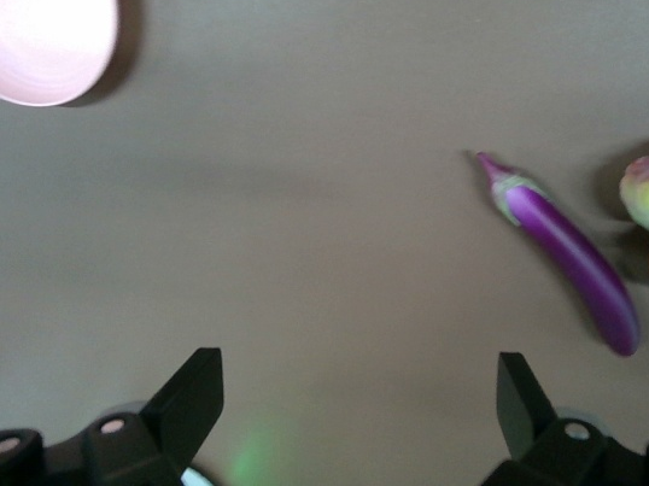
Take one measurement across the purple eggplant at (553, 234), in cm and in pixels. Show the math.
True size ≈ 22.6 cm
Edges: (489, 155), (639, 341)
Size in pixels = √((639 - 489)² + (341 - 155)²) = 239 px
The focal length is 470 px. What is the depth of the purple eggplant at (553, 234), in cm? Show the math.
Distance = focal length · true size / size in pixels = 470 · 22.6 / 239 = 44.4 cm
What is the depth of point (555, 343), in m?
0.489
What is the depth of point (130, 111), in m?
0.465
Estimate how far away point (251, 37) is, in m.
0.425
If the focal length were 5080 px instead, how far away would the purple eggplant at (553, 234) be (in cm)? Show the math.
Distance = focal length · true size / size in pixels = 5080 · 22.6 / 239 = 480.4 cm
